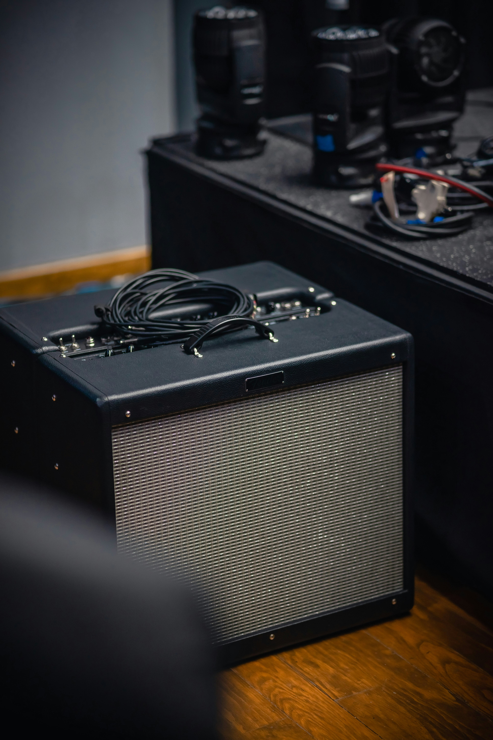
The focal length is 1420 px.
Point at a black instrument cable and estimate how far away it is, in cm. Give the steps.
Location: (173, 293)
Opposite edges: (94, 311), (251, 297)
Apparent size = √((251 − 94)² + (311 − 297)²) = 158 px
Actual size ≈ 29.5 cm
Distance = focal length × actual size ÷ apparent size = 1420 × 29.5 ÷ 158 = 265.1 cm
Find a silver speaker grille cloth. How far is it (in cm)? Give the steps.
Location: (270, 499)
Opposite edges: (117, 525), (400, 476)
Apparent size = √((400 − 117)² + (525 − 476)²) = 287 px
Actual size ≈ 50.6 cm
Distance = focal length × actual size ÷ apparent size = 1420 × 50.6 ÷ 287 = 250.4 cm
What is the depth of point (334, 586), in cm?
260.4
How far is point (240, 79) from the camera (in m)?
3.35
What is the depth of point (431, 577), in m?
2.85
